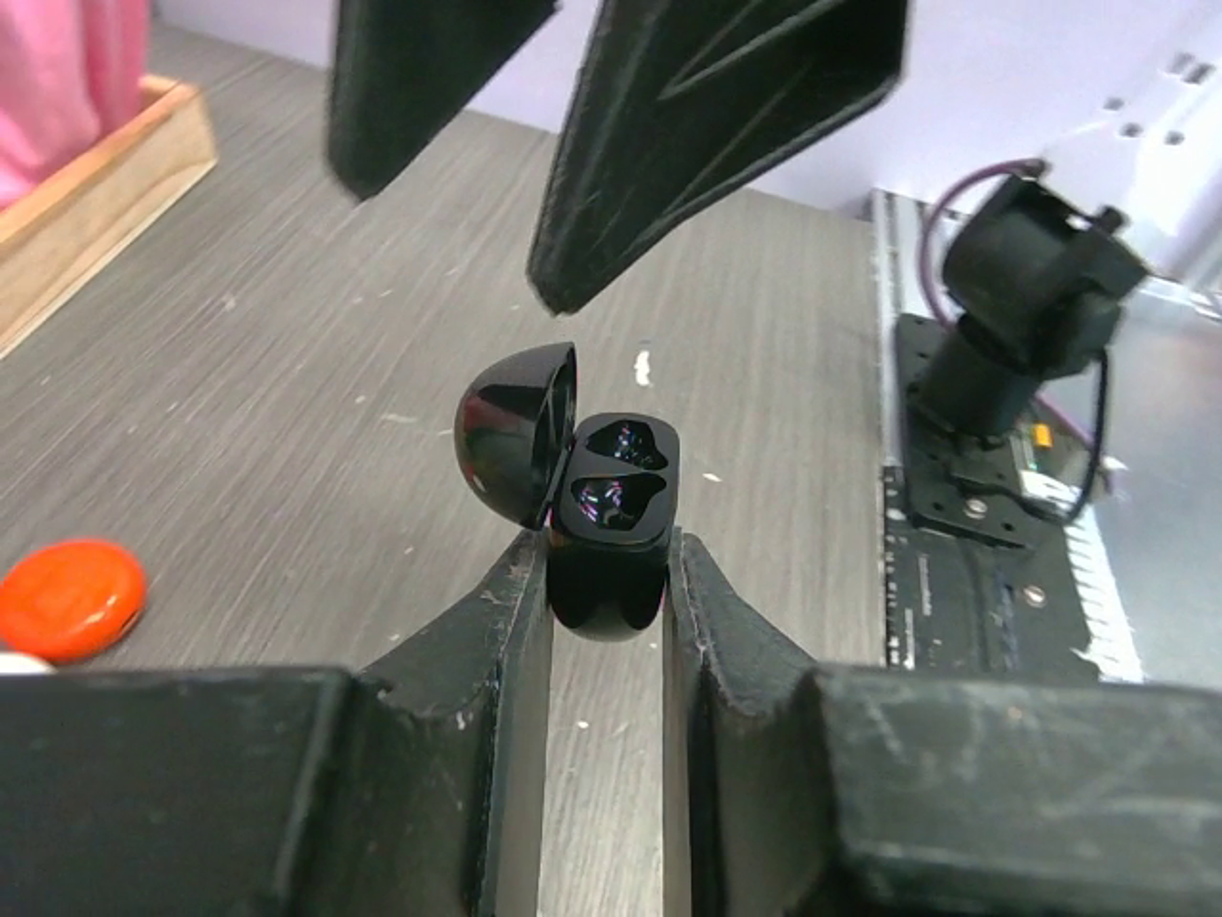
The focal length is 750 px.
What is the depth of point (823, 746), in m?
0.041
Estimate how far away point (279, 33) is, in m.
0.691
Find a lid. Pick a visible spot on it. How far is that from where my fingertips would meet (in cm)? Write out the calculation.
Where the fingertips would meet: at (600, 547), depth ≈ 14.9 cm
Lid: at (516, 411), depth ≈ 12.0 cm
Forward = object depth - fingertip depth = 12.0 - 14.9 = -2.9 cm
Right of the fingertips ≈ -1.3 cm
Down from the fingertips ≈ -2.5 cm
Straight-line distance = √(forward² + right² + down²) = √((-2.9)² + (-1.3)² + (-2.5)²) = 4.0 cm
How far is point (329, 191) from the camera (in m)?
0.532
